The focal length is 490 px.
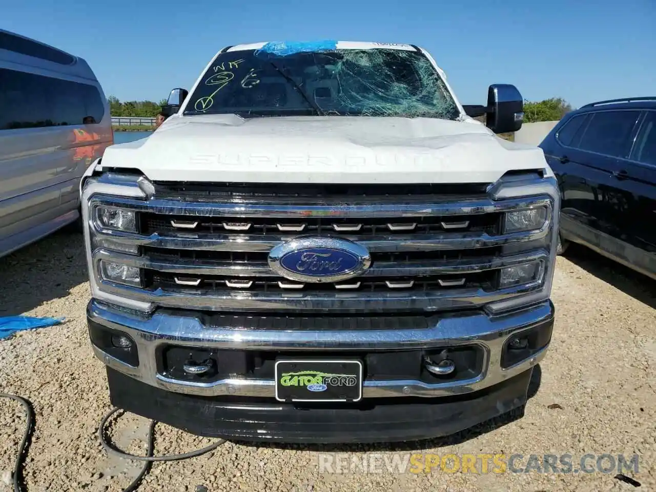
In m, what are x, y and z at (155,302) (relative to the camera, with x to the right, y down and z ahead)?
(-0.73, 0.24, 2.09)

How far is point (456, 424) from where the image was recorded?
2.15 meters

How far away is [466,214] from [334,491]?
4.52ft

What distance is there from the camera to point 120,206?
204 cm

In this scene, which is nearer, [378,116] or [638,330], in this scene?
[378,116]

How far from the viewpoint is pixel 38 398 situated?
9.66 ft

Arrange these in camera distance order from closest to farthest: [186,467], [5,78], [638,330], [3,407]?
[186,467], [3,407], [638,330], [5,78]

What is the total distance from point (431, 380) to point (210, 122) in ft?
6.04

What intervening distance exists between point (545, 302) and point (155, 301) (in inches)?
68.0

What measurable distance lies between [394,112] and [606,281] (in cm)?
349

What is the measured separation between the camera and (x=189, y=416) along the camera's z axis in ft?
7.07

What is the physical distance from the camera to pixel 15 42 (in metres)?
5.17

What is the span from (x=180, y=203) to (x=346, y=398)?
41.4 inches

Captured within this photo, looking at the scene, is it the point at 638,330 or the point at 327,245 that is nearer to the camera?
the point at 327,245

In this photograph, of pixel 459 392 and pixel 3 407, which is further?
pixel 3 407

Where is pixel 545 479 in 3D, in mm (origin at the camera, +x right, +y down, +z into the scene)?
(1028, 1106, 2326)

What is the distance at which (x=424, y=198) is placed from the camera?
1.98 meters

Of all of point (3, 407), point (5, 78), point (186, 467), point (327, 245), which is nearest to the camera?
point (327, 245)

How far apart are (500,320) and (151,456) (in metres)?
1.78

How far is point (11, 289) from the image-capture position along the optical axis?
4.82 metres

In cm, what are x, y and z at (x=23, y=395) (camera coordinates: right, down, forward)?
(-184, 91, 298)

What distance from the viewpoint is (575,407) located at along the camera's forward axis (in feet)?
9.53

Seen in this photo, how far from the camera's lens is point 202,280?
6.77ft
